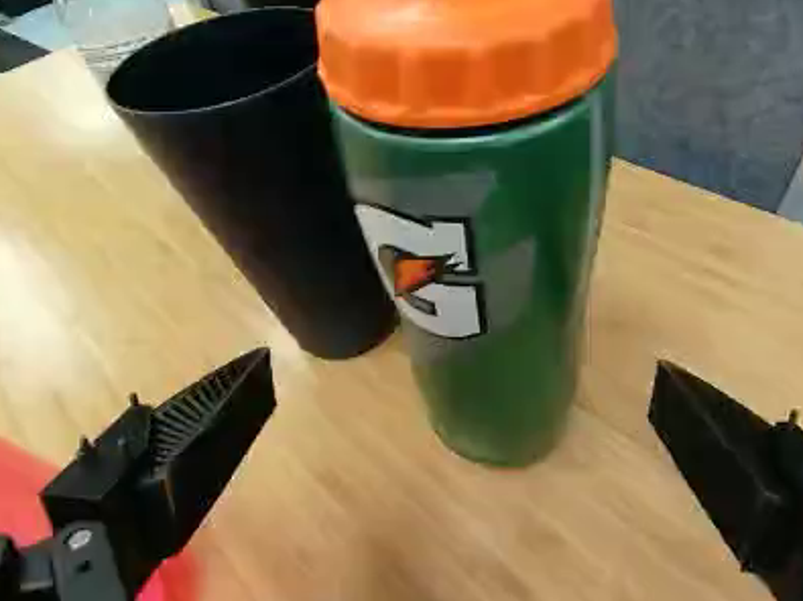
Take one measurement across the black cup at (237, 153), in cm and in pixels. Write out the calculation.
Actual size ≈ 15.2 cm
Opposite edges: (201, 24), (285, 325)
Size in pixels = √((285 − 201)² + (325 − 24)²) = 313 px
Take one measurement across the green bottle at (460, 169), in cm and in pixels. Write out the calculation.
Actual size ≈ 6.8 cm
Opposite edges: (346, 169), (606, 169)
Size in pixels = 606 − 346 = 260 px
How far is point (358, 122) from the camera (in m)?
0.114
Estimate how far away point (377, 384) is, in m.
0.281
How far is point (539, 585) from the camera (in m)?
0.208
